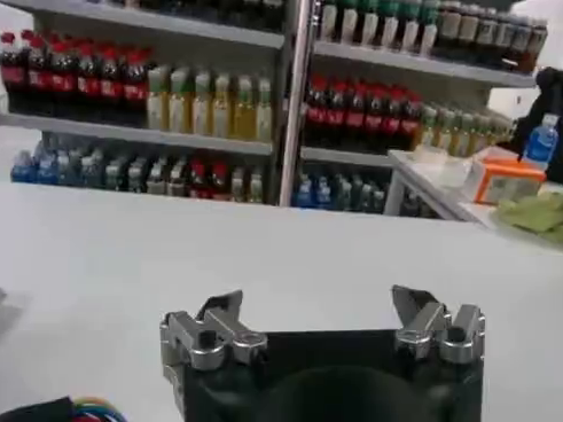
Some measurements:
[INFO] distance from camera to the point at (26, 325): 1.1ft.
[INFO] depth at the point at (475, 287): 1.6ft.
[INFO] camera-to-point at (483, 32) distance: 4.3ft.
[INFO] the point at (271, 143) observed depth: 4.5ft.
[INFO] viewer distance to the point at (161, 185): 4.6ft.
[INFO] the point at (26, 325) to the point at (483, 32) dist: 5.1ft.
